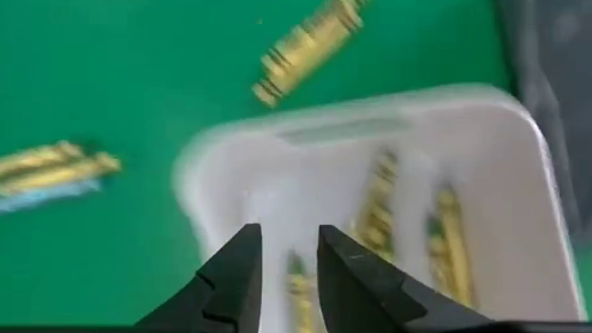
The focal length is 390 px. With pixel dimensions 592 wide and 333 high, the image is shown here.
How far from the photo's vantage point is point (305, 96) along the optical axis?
240 millimetres

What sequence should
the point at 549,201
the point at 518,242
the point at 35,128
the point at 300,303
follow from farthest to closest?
the point at 35,128
the point at 300,303
the point at 518,242
the point at 549,201

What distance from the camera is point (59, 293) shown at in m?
0.223

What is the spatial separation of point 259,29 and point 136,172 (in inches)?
4.65

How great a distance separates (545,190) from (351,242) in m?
0.097

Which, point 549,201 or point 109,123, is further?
point 109,123

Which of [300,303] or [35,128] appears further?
[35,128]

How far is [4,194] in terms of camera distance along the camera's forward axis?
22.9 cm

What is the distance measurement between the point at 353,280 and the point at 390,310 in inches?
0.54

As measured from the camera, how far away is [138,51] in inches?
9.66

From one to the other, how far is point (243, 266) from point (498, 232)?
0.493 feet

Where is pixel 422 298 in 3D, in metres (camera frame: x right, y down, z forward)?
(0.021, 0.023, 0.068)

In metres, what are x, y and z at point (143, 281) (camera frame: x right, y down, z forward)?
(-0.091, 0.069, 0.224)

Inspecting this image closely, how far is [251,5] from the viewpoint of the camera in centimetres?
24.9

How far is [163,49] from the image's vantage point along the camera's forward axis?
24.5cm

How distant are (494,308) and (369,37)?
164 mm

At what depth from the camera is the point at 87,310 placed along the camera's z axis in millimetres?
221

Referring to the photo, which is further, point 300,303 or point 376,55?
point 376,55

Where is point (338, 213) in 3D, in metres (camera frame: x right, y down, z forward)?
(0.023, 0.027, 0.224)

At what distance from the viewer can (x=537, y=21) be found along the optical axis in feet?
0.751

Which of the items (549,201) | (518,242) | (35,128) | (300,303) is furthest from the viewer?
(35,128)

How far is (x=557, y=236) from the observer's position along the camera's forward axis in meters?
0.148

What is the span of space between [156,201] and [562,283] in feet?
0.658
